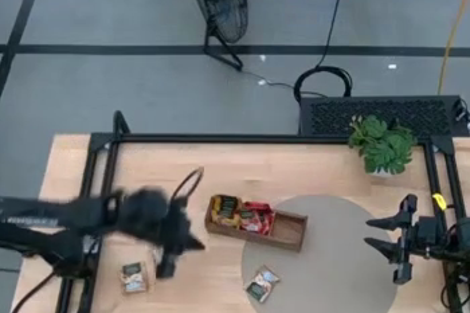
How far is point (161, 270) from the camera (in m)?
0.849
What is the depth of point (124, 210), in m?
0.792
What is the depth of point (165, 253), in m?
0.884
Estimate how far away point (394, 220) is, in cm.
86.2
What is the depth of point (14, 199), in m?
0.727
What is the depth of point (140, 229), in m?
0.842
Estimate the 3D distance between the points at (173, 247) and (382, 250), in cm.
42.3
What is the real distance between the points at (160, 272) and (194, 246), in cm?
10.4
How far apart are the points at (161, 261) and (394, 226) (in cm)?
47.8
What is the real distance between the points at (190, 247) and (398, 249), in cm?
42.7
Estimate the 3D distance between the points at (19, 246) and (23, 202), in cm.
14.1
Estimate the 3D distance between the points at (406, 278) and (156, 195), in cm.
49.4
